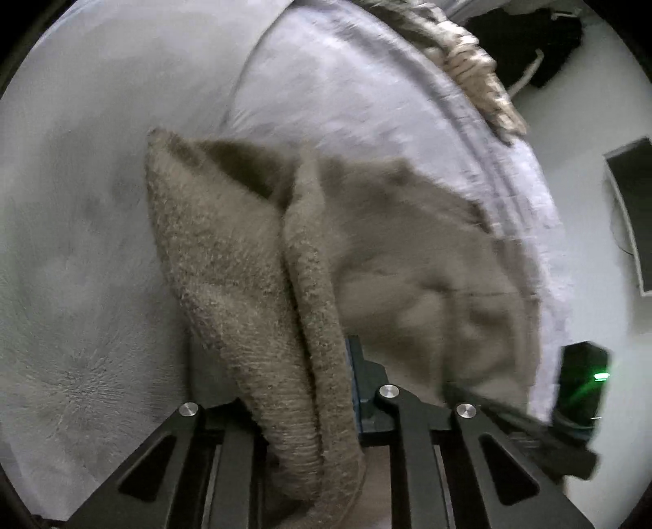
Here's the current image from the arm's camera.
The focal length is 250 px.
Does the surface at (469, 159) appear deeper in the image than the surface at (221, 280)? -> yes
Which object lies further away from the lens, the surface at (303, 411) or the surface at (374, 99)? Answer in a sentence. -> It's the surface at (374, 99).
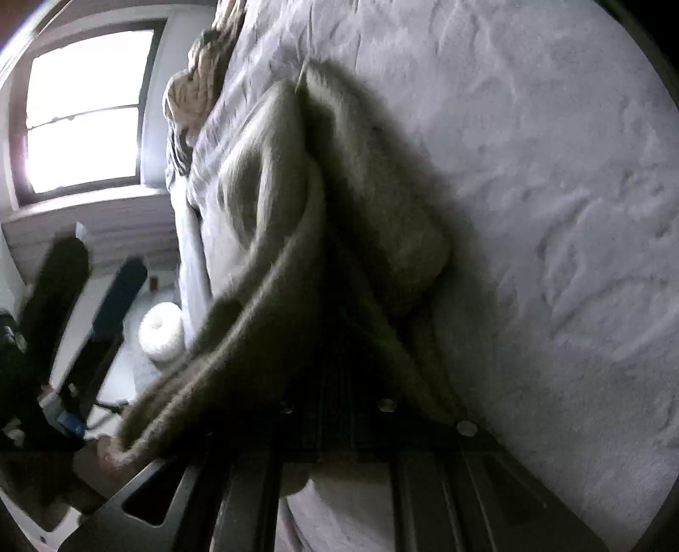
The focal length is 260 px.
Does the surface at (155, 263) appear deeper in the image than the surface at (370, 126)? -> yes
Which object lies further away from the lens, the surface at (247, 405) or the surface at (130, 174)? Answer in a sentence. -> It's the surface at (130, 174).
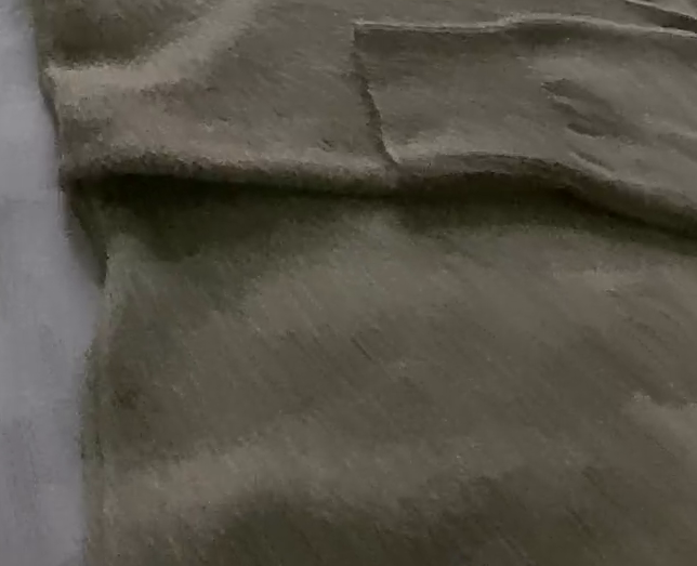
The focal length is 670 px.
Does the surface at (141, 413) appear deeper in the image than the surface at (386, 315)? -> no
Which object lies further away from the lens, the surface at (31, 149) or the surface at (467, 527)? Answer in a sentence. -> It's the surface at (31, 149).
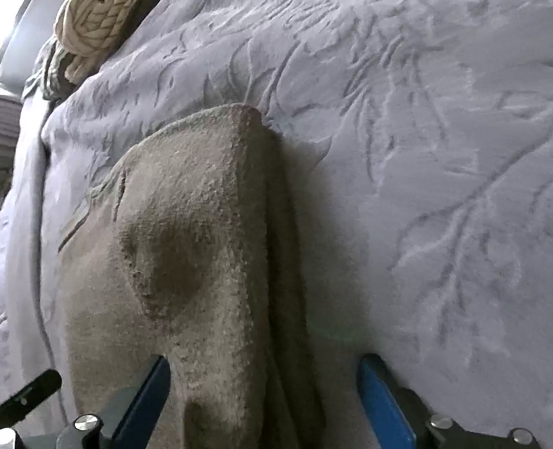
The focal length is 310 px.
Does the surface at (375, 45) appear deeper in the image than the surface at (19, 117)? -> no
